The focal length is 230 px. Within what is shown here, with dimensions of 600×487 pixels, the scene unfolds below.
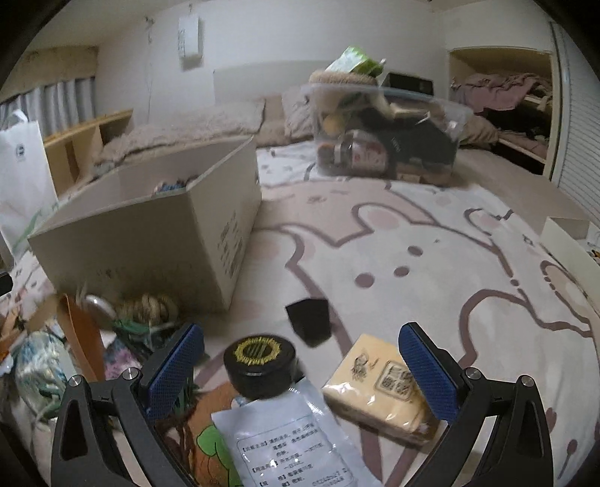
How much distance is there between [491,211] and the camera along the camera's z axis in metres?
0.329

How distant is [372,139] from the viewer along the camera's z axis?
1.375ft

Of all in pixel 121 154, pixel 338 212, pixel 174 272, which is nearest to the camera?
pixel 174 272

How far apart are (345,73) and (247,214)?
34.5cm

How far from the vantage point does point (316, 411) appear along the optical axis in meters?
0.112

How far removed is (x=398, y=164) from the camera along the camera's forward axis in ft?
1.441

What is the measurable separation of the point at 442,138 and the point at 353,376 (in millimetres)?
492

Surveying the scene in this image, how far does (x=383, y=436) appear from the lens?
10.1 centimetres

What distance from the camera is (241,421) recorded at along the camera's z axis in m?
0.105

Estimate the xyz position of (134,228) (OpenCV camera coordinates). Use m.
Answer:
(-0.127, -0.022, 0.140)

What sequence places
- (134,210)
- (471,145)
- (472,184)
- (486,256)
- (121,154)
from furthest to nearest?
(471,145)
(121,154)
(472,184)
(486,256)
(134,210)

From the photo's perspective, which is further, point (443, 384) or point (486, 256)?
point (486, 256)

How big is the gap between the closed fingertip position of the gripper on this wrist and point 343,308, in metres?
0.076

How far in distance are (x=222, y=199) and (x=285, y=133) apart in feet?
2.252

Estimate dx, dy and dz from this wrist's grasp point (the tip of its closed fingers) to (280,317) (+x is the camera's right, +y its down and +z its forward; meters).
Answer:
(-0.020, 0.014, 0.063)

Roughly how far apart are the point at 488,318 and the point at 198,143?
955 millimetres

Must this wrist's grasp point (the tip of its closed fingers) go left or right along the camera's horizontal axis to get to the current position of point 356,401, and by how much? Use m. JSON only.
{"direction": "right", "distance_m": 0.028}

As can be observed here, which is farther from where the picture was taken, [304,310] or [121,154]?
[121,154]

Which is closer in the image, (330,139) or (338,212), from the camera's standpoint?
(338,212)

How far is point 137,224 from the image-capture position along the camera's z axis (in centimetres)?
13.8

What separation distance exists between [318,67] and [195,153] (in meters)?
1.030

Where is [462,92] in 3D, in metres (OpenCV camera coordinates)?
(0.923, -0.957, 0.832)

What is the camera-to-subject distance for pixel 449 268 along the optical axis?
224 millimetres

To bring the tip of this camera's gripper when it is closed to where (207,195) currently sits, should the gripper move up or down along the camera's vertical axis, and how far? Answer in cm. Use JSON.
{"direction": "up", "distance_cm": 8.3}

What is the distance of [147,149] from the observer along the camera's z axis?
70.4 cm

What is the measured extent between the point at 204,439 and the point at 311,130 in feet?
2.861

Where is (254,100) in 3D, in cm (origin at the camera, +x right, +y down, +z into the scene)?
(-23.5, -76.4, 91.6)
